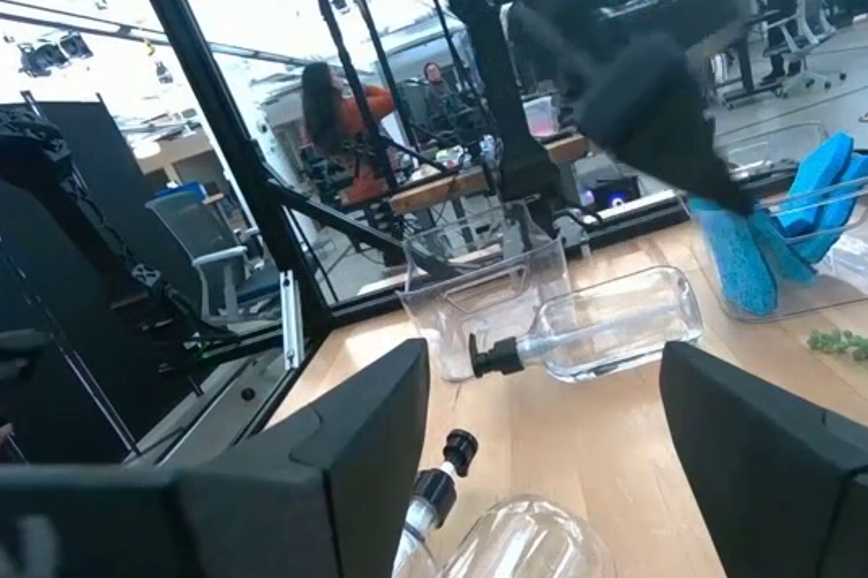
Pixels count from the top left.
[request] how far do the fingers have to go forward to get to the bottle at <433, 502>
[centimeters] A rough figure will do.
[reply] about 15 centimeters
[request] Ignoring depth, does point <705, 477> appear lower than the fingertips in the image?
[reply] yes
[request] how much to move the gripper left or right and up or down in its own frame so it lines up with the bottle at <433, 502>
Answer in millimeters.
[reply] left by 48 millimeters, down by 176 millimeters
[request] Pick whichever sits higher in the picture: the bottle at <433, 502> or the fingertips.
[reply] the fingertips
